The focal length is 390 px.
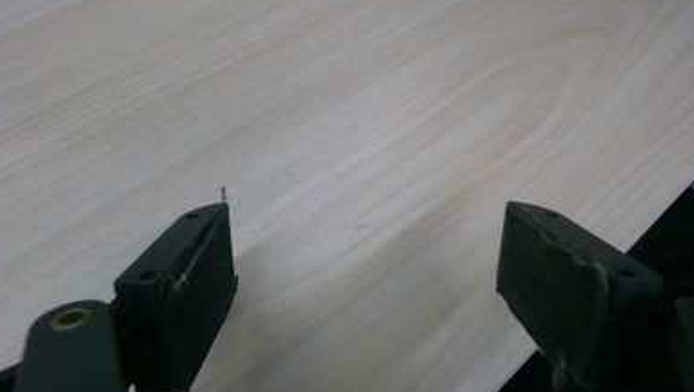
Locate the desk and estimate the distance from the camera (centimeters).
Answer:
[315,97], 13.8 centimeters

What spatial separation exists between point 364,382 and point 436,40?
0.410 feet

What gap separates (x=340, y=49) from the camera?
0.484 feet

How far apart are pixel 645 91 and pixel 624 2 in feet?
0.163

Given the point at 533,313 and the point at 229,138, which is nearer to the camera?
the point at 533,313

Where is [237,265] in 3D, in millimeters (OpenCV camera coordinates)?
(-31, 20, 111)

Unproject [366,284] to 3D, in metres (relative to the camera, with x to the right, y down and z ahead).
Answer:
(0.005, 0.025, 0.113)

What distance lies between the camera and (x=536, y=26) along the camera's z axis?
0.164 meters

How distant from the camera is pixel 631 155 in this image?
14.3cm

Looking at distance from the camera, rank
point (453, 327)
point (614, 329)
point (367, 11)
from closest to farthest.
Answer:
point (614, 329) → point (453, 327) → point (367, 11)

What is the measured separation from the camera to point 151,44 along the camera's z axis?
0.140 meters

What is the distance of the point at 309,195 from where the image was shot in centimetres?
12.2

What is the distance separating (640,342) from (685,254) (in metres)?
0.204

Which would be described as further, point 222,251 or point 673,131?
point 673,131

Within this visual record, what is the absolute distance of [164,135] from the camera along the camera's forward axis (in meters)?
0.126

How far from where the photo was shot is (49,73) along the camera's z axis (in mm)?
130

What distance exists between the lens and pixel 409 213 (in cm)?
12.4

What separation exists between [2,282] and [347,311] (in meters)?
0.094
